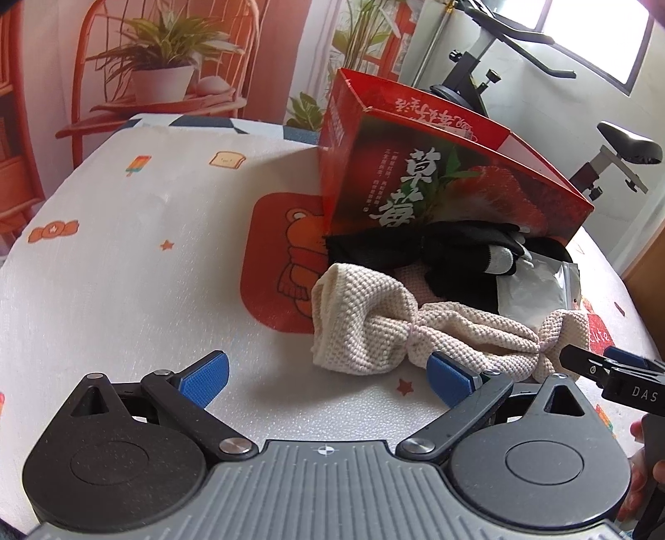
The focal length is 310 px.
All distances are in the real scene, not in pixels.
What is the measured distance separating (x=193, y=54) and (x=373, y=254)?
2.080 feet

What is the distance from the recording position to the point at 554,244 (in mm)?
301

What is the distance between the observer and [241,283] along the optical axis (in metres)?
0.238

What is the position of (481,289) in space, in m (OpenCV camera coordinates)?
(0.139, 0.008, 0.256)

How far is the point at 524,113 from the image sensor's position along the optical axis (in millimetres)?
979

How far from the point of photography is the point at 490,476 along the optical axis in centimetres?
4.6

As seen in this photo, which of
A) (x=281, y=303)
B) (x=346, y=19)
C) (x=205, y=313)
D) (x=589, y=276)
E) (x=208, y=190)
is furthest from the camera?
(x=346, y=19)

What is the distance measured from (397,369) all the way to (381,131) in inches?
7.15

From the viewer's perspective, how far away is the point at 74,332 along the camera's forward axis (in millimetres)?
167

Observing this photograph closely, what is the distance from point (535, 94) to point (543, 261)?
1.154 meters

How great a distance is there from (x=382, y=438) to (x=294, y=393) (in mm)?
65

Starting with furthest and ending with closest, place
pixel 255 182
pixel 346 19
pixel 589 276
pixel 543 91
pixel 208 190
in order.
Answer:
1. pixel 543 91
2. pixel 346 19
3. pixel 589 276
4. pixel 255 182
5. pixel 208 190

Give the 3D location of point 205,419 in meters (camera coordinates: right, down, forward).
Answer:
(-0.031, 0.035, 0.069)

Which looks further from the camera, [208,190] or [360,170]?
[208,190]

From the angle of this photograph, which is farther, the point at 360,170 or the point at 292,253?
the point at 292,253

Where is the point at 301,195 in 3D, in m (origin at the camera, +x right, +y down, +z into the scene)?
(-0.028, -0.097, 0.342)

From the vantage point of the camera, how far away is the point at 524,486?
0.041 metres

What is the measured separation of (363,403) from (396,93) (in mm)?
409

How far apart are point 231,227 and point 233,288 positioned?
7.3 cm

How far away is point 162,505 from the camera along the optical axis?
0.125 feet

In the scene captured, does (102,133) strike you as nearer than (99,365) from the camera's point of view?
No

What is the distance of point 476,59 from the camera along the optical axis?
2.691 feet

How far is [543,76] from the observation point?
0.830m
